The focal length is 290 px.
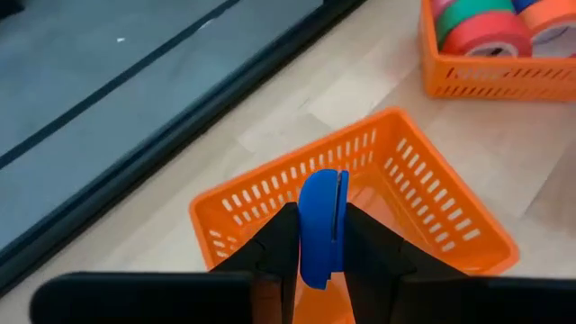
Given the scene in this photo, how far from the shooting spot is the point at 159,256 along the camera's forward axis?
22.0cm

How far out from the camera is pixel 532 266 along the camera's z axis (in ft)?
0.648

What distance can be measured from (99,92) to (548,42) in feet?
5.680

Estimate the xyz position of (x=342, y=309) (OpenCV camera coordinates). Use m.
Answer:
(0.035, 0.096, 0.194)

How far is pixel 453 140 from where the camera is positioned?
0.810 ft

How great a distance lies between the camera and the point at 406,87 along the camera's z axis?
0.277 m

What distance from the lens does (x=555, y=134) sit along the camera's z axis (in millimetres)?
242

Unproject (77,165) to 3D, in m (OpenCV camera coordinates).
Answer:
(-0.820, 0.001, 1.111)

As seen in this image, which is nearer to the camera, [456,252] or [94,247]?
[456,252]

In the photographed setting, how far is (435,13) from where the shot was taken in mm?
255

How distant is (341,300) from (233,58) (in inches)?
56.09

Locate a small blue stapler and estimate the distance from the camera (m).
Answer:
[321, 224], 0.094 m

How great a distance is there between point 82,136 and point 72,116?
13.13 inches

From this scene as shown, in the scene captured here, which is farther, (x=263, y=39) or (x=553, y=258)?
(x=263, y=39)

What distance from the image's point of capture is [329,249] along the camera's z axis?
93mm

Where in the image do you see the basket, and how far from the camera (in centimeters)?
[395,198], 22.5 centimeters

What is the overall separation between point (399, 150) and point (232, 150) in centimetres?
13.9

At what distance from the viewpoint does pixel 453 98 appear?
26.7 centimetres

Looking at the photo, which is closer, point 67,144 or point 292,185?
point 292,185
